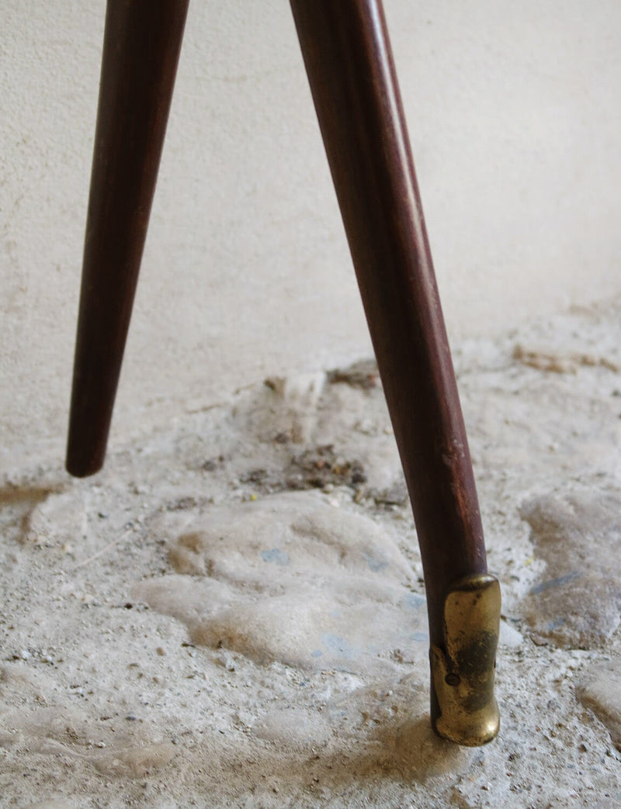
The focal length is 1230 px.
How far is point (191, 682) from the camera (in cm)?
52.4
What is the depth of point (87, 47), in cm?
61.9
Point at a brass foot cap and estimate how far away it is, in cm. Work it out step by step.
Location: (468, 662)
Endpoints: (462, 744), (476, 575)
Size in the image = sqrt((476 - 462)**2 + (744 - 575)**2) = 170 px
Actual size ~ 6.3 cm
Depth = focal length * actual size / size in the image = 1230 * 6.3 / 170 = 45.6 cm
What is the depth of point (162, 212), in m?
0.682
